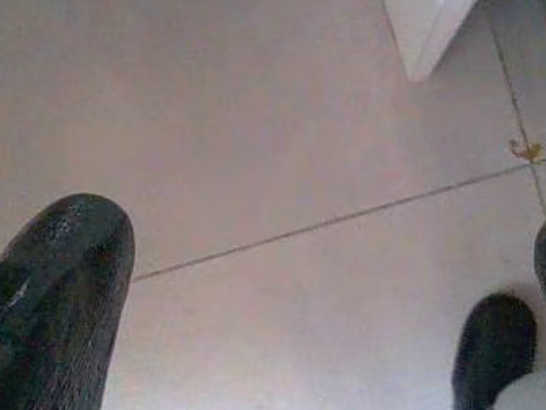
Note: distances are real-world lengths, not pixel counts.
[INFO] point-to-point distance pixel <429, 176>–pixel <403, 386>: 196 mm
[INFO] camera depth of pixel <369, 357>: 614 mm
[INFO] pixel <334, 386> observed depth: 619 mm
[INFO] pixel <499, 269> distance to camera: 593 mm
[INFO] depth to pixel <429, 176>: 599 mm
